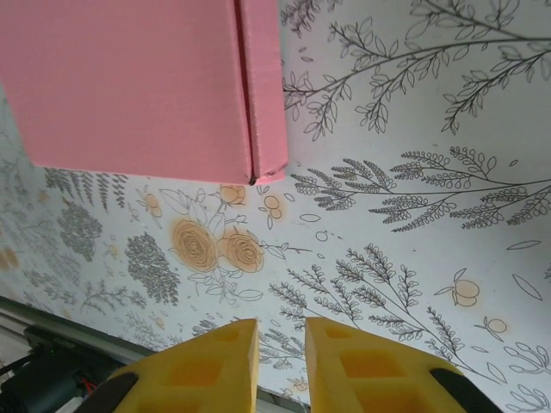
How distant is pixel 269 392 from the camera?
24.6 cm

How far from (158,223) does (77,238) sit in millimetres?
121

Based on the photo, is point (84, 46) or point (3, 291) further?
point (3, 291)

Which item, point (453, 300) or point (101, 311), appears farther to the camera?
point (101, 311)

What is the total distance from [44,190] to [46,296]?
159 mm

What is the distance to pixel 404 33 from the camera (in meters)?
0.125

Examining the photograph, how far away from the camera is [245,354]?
0.232 ft

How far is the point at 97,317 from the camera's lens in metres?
0.343

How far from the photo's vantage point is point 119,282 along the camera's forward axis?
29.6 cm

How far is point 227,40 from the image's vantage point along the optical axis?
0.127 meters

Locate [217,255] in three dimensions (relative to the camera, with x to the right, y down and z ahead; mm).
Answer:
(-39, 32, 219)

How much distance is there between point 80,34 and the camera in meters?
0.166

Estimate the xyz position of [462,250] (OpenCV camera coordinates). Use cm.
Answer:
(7.8, 1.9, 14.2)

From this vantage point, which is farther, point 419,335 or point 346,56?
point 419,335

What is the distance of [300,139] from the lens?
0.161m

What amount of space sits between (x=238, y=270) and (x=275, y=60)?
128mm

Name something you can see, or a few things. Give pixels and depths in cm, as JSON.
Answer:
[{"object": "box", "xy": [142, 86], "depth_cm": 15.7}]

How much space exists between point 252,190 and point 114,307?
0.218 meters
